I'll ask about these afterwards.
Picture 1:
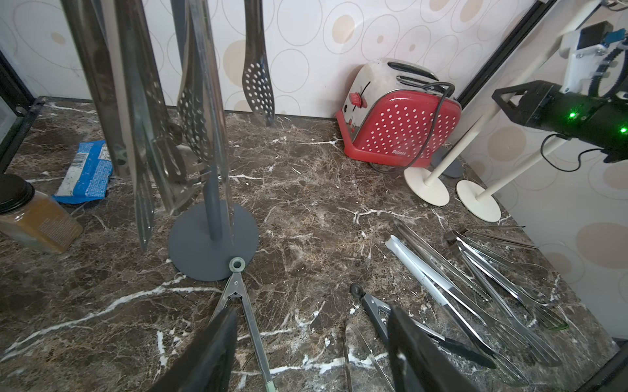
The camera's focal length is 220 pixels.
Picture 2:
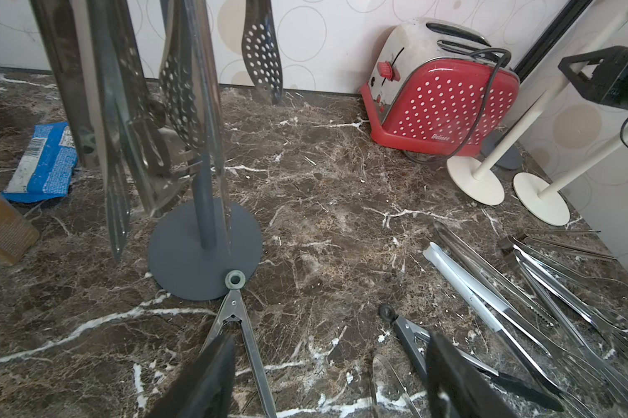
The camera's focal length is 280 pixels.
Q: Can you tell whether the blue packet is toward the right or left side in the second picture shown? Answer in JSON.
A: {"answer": "left"}
